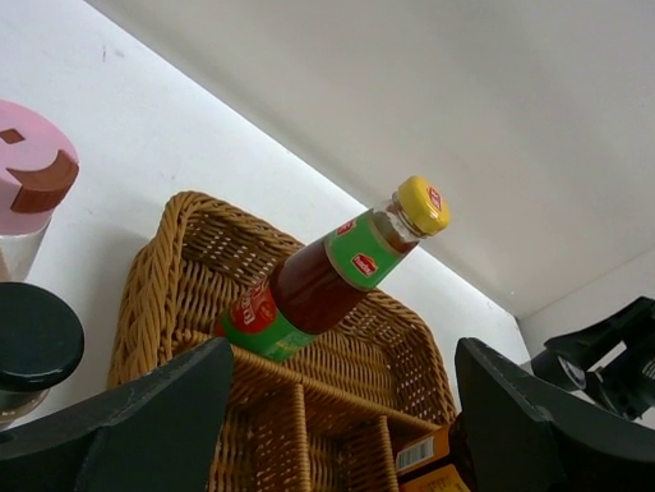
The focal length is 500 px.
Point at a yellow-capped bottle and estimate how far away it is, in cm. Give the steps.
Location: (310, 290)
Edges: (311, 243), (359, 301)
Apparent size = √((359 − 311)² + (301 − 243)²) = 75 px
Real size ≈ 4.4 cm
Depth = focal length × real size ÷ apparent size = 500 × 4.4 ÷ 75 = 29.3 cm
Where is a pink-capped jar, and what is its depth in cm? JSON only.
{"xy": [18, 169], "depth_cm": 19.4}
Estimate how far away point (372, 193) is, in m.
0.74
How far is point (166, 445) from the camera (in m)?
0.10
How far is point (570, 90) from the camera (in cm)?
64.1
